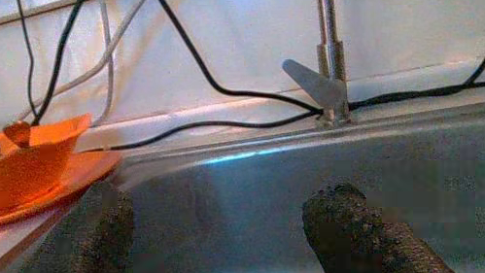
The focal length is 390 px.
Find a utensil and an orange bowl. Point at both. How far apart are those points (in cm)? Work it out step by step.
Utensil: pixel (18, 131), depth: about 30.0 cm
Orange bowl: pixel (4, 183), depth: about 35.2 cm
Offset in the image plane: about 5.5 cm
Depth offset = 35.2 - 30.0 = 5.2 cm
Total distance = sqrt(offset in the image plane^2 + depth offset^2) = sqrt(5.5^2 + 5.2^2) = 7.6 cm
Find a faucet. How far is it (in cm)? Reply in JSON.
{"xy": [326, 87], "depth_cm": 38.6}
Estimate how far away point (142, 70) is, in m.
0.51
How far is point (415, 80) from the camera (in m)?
0.44
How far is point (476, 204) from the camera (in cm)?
37.2
